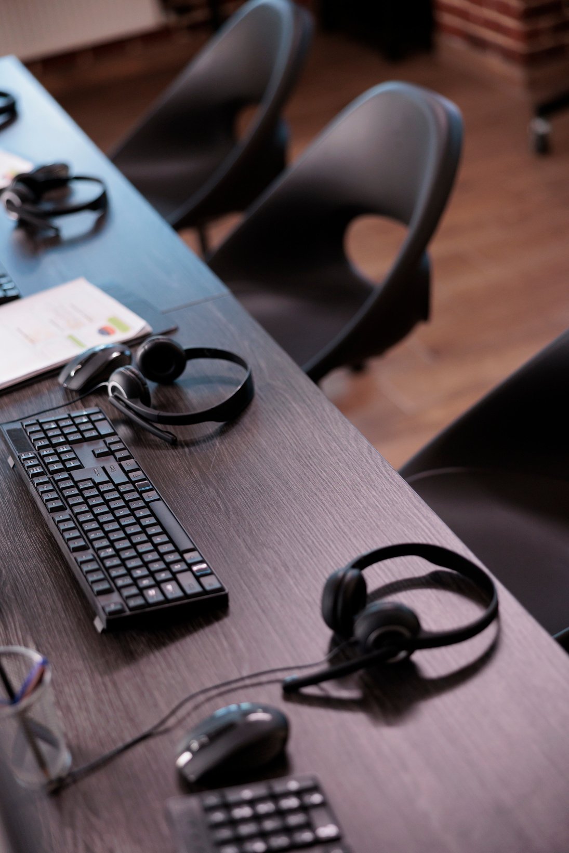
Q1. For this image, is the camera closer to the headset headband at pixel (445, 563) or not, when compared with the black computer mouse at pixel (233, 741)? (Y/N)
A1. N

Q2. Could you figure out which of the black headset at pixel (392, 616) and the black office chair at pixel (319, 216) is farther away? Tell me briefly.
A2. I think the black office chair.

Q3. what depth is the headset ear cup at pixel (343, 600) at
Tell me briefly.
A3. Looks like 1.28 meters.

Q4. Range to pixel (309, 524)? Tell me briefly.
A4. Approximately 1.43 meters.

